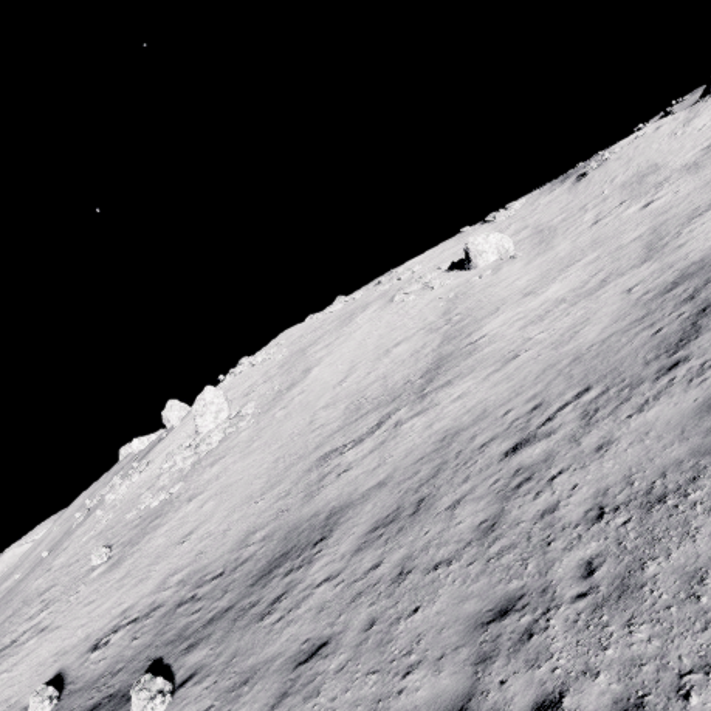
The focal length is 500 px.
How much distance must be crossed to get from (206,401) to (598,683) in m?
37.0

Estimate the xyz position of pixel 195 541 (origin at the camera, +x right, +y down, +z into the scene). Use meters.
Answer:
(-7.21, 8.42, 21.36)

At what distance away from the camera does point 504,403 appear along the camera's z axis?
15.8 m

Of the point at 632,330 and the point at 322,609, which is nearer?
the point at 322,609

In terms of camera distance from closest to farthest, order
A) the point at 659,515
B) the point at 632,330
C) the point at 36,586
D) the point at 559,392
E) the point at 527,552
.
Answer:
the point at 659,515 < the point at 527,552 < the point at 559,392 < the point at 632,330 < the point at 36,586

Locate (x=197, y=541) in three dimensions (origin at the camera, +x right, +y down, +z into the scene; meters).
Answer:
(-7.10, 8.37, 21.24)

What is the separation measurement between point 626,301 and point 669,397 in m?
8.22

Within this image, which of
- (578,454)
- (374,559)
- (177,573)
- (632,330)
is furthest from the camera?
(177,573)

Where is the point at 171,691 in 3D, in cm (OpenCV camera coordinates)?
(-436, 796, 1094)

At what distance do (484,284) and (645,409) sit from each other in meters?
22.7

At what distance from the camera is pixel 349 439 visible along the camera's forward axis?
2185 cm

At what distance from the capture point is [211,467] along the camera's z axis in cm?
3028

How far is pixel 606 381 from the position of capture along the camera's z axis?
13057 millimetres

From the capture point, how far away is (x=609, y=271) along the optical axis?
2229cm

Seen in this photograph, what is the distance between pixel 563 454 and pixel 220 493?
19206 millimetres

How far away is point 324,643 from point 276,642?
5.56 ft

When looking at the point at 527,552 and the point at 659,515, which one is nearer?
the point at 659,515

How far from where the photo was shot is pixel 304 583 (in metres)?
12.4

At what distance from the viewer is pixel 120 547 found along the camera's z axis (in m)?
27.2

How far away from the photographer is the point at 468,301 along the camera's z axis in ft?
102

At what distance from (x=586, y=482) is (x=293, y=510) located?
11.5m

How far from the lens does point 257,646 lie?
423 inches
